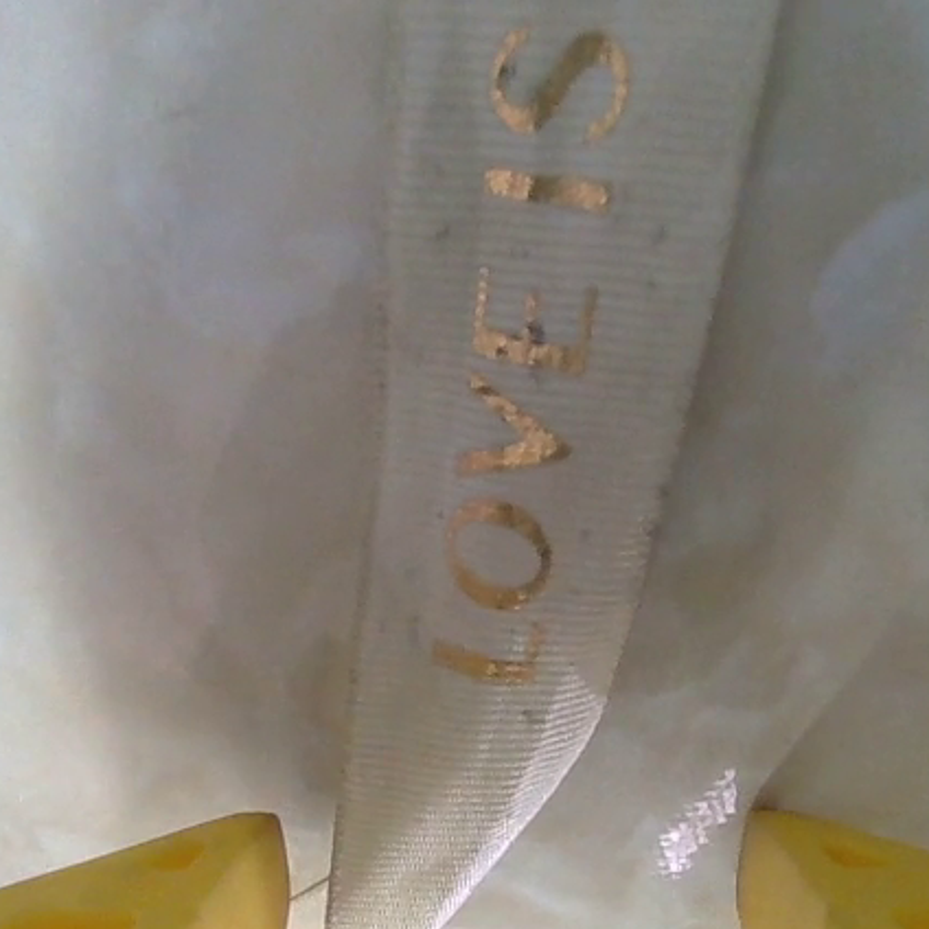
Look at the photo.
| hand-frame displacement to the lettered cream-beige ribbon at <529, 432> | right 1 millimeter, up 49 millimeters, back 2 millimeters |
